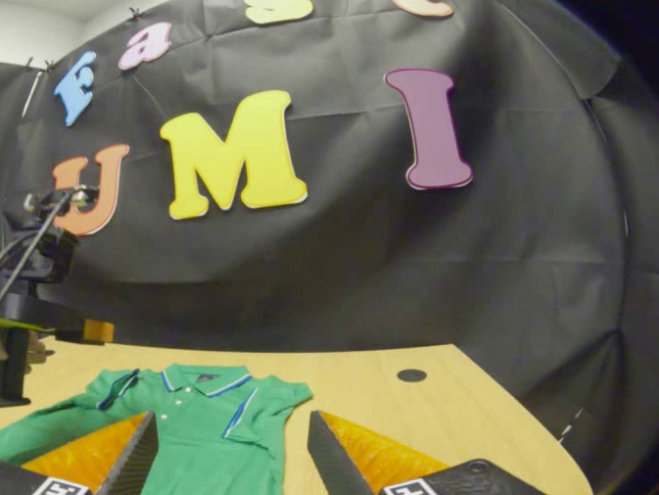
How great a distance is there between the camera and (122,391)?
38.3cm

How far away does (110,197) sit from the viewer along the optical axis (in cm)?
69.9

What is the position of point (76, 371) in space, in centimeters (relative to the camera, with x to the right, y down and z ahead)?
(-50.1, 28.5, 43.8)

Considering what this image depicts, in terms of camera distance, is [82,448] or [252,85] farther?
[252,85]

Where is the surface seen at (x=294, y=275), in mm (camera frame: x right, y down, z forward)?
(-74, 68, 663)

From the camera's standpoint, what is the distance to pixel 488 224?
599mm

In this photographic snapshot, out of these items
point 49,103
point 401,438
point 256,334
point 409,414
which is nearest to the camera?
point 401,438

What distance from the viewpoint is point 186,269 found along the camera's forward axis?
672mm

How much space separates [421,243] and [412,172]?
0.531 feet

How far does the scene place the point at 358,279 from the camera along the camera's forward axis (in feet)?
2.150

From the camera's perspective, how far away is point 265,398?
419 mm

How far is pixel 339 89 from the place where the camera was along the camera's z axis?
0.629 m

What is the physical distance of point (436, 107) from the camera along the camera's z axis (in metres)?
0.591

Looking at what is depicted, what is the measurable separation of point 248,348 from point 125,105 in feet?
2.908

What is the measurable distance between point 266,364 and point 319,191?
0.407 meters

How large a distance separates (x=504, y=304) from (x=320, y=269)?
1.384 feet

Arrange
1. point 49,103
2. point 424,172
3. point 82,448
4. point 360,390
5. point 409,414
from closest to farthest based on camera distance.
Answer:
point 82,448, point 409,414, point 360,390, point 424,172, point 49,103

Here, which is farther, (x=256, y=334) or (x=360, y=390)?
(x=256, y=334)

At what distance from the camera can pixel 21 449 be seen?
164mm

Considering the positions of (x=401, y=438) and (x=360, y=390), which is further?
(x=360, y=390)

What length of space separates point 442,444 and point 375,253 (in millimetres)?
430

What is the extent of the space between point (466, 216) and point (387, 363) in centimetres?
36.6

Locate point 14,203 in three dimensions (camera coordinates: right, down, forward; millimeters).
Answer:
(-1058, -229, 666)
